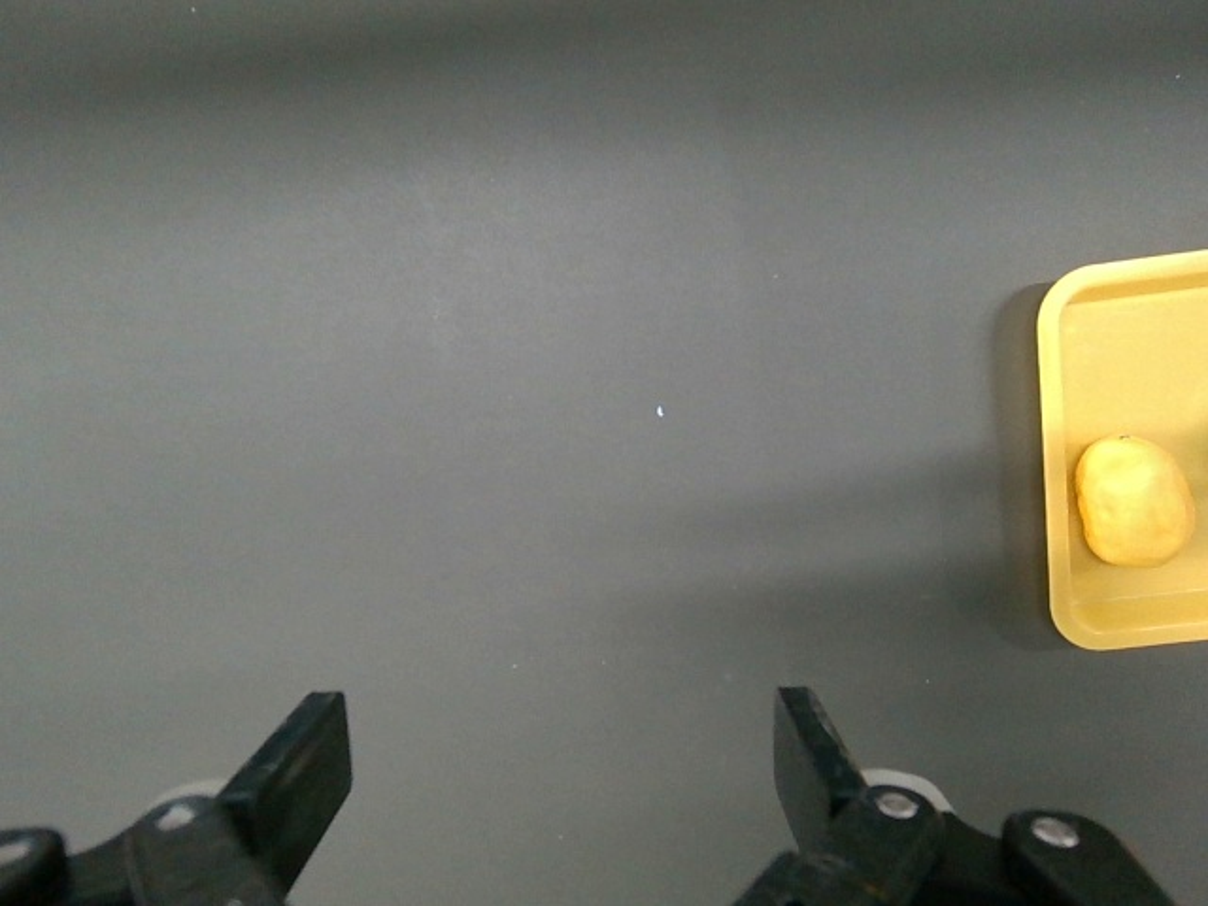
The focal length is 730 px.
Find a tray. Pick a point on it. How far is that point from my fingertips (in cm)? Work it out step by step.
Where the fingertips would meet: at (563, 737), depth ~ 16.4 cm
Tray: at (1122, 325), depth ~ 49.6 cm
Forward = object depth - fingertip depth = 49.6 - 16.4 = 33.2 cm
Right of the fingertips ~ 36.1 cm
Down from the fingertips ~ -15.5 cm
Total distance = sqrt(forward**2 + right**2 + down**2) = sqrt(33.2**2 + 36.1**2 + (-15.5)**2) = 51.4 cm
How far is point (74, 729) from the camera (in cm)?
57.0
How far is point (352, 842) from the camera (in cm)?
57.6
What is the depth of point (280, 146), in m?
0.502
